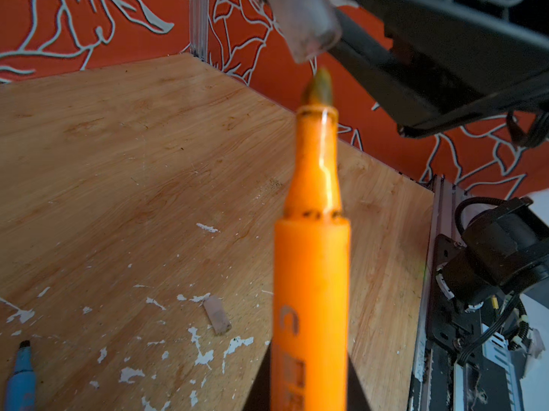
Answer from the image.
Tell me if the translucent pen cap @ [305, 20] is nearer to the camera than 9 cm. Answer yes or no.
yes
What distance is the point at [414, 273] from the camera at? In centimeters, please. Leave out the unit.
36.3
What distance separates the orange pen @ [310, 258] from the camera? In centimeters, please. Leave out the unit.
4.9
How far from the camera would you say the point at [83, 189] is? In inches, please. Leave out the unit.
13.6
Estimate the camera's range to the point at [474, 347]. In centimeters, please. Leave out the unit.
28.0
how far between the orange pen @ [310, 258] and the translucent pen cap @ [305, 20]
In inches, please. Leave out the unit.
2.4
